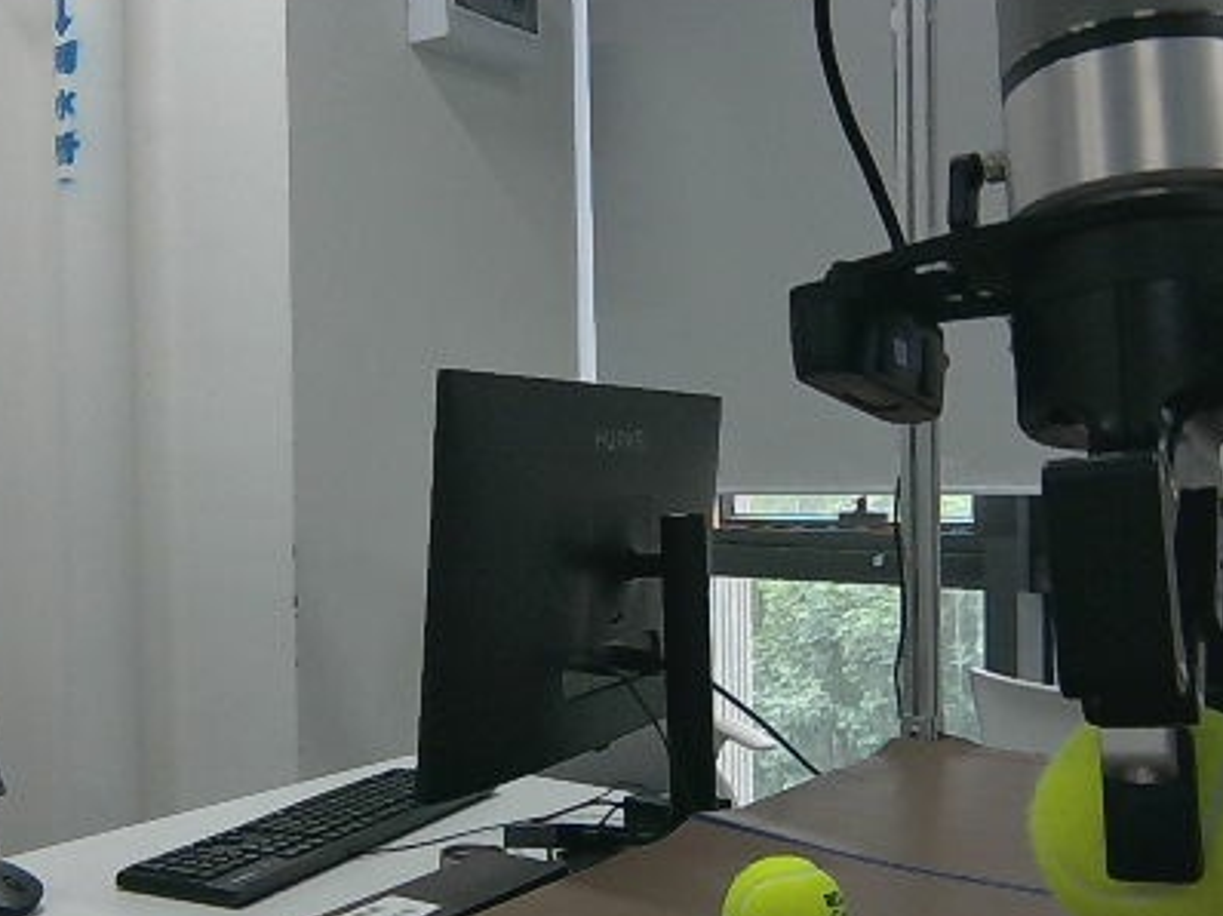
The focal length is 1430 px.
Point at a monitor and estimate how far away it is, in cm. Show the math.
Pixel: (570, 487)
Edges: (568, 758), (587, 387)
Apparent span = sqrt((587 - 568)^2 + (758 - 387)^2) = 371 px
Real span: about 31.4 cm
Depth = focal length * real span / apparent span = 1430 * 31.4 / 371 = 121.0 cm
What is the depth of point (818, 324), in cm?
43.8
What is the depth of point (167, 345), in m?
2.53
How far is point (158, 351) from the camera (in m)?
2.54
